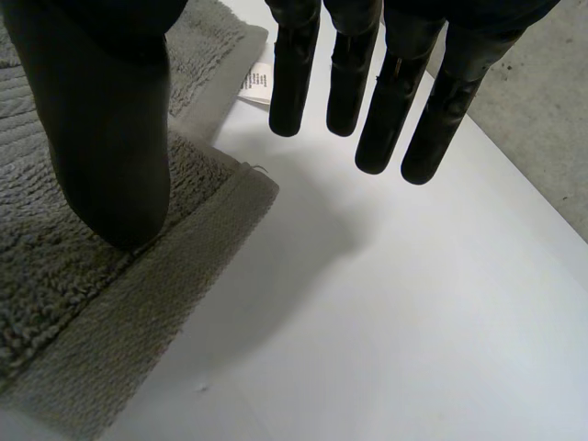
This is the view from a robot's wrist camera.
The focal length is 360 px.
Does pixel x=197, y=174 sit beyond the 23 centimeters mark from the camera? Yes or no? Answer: No
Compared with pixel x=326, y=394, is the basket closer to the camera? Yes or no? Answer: I can't spot any basket.
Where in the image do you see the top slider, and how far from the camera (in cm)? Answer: I can't tell, because I don't see any top slider.
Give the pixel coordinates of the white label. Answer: x=255, y=83
